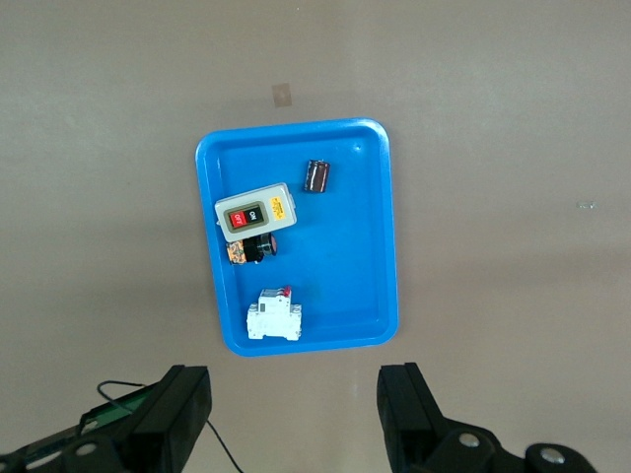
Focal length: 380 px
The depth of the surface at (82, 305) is 58.5 cm.
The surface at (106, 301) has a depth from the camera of 58.4 cm.
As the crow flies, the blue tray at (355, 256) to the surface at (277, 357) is 20.5 cm.
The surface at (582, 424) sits 64.9 cm from the camera.
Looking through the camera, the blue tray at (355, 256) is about 57.7 cm away.
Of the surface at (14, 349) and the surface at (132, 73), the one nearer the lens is the surface at (132, 73).
